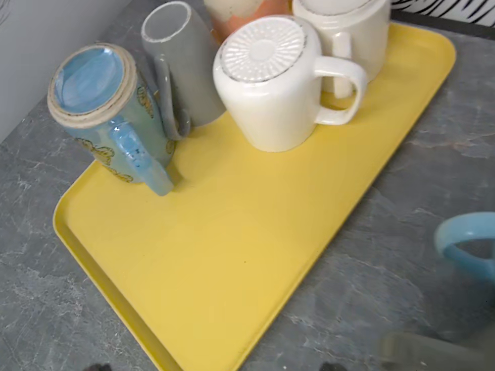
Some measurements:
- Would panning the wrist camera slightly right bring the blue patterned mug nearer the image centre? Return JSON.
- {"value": "no"}
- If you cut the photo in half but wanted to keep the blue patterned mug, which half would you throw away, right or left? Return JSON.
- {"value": "right"}
